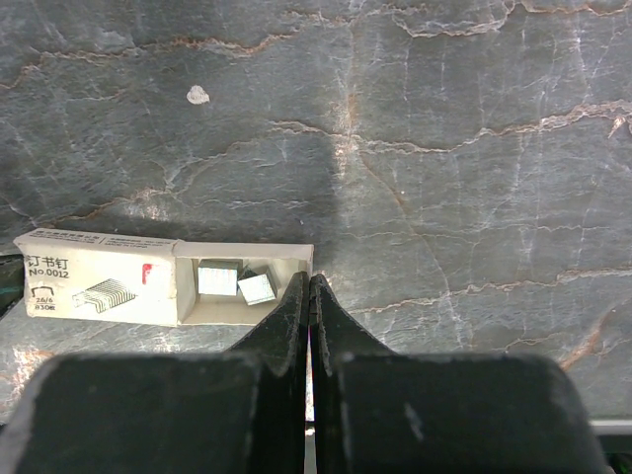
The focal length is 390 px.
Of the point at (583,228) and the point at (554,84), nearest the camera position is the point at (554,84).
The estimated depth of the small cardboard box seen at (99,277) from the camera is 13.6 centimetres.
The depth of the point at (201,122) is 13.5 centimetres.
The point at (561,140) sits 14.9 centimetres from the camera.
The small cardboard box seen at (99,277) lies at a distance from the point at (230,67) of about 8.6 centimetres.
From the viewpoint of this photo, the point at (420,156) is 14.7 centimetres away.
